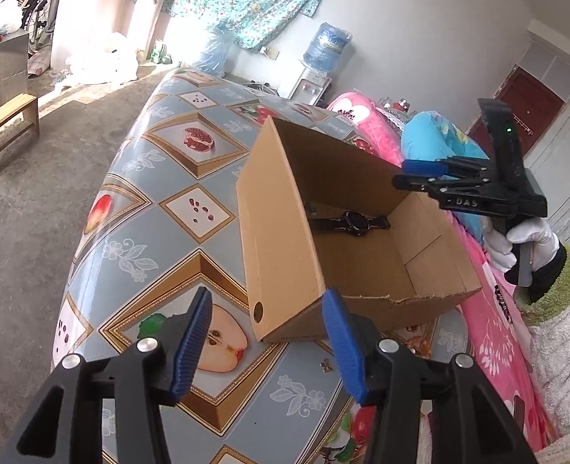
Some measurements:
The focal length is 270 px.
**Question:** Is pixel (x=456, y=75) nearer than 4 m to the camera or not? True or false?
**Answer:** true

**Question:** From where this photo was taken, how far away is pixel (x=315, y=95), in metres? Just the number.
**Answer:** 1.97

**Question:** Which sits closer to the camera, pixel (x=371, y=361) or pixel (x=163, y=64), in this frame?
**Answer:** pixel (x=371, y=361)

